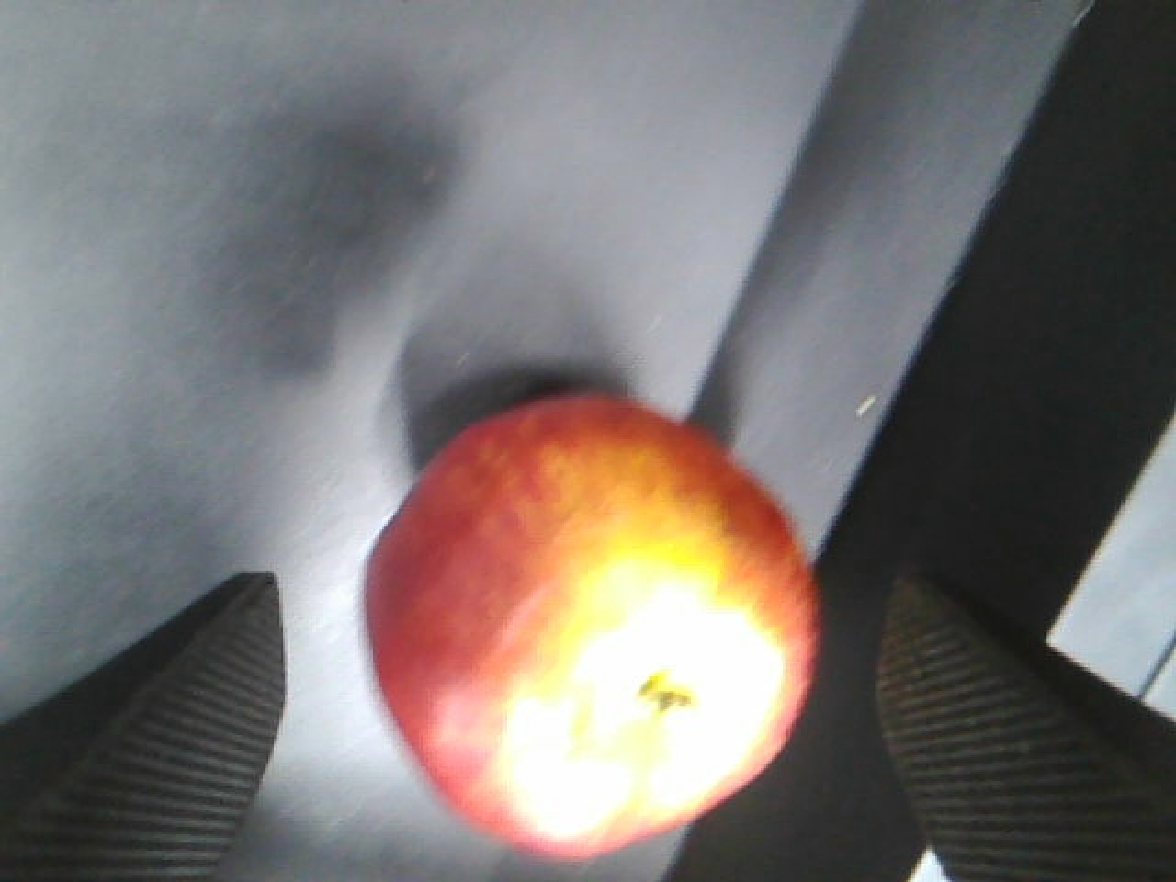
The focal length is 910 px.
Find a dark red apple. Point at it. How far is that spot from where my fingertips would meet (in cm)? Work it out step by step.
Where the fingertips would meet: pixel (589, 637), depth ≈ 12.0 cm
Dark red apple: pixel (594, 623), depth ≈ 13.9 cm
Forward = object depth - fingertip depth = 13.9 - 12.0 = 1.9 cm
Right of the fingertips ≈ 0.1 cm
Down from the fingertips ≈ 0.3 cm
Distance = sqrt(forward^2 + right^2 + down^2) = sqrt(1.9^2 + 0.1^2 + 0.3^2) = 1.9 cm
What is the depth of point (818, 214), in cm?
20.1
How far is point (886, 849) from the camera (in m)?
0.19
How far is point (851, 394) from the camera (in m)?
0.22
